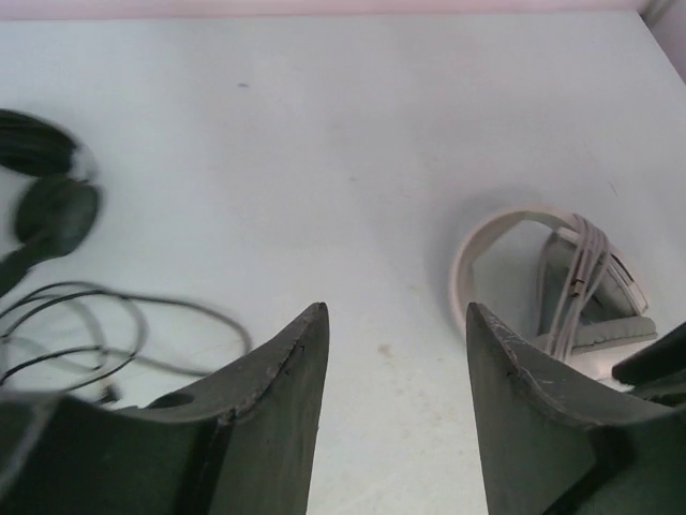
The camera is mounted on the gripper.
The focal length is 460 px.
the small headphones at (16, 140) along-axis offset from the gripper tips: 8.9 in
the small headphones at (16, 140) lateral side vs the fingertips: Left
